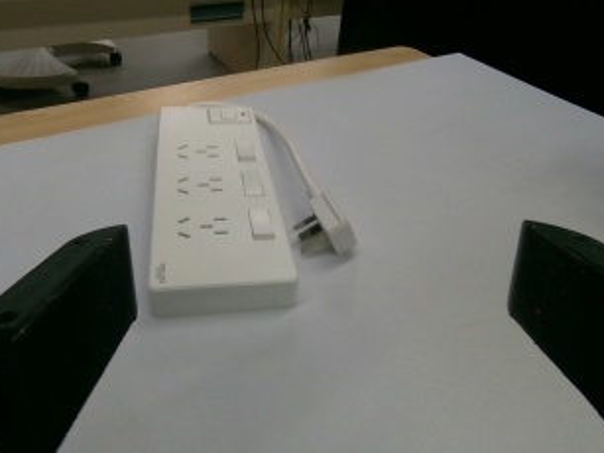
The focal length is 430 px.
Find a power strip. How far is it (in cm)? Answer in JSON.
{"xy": [221, 255], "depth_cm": 25.6}
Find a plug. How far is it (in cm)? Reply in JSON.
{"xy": [325, 229], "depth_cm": 27.5}
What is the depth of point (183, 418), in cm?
20.4
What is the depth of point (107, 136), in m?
0.386
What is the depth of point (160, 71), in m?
2.053
